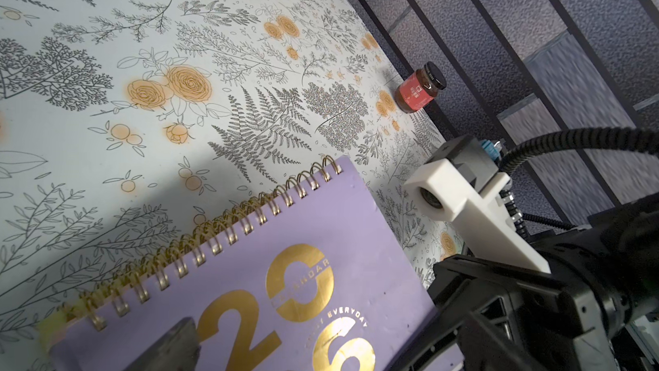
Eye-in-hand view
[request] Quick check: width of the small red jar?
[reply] 0.058 metres
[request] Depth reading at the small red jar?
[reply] 0.516 metres
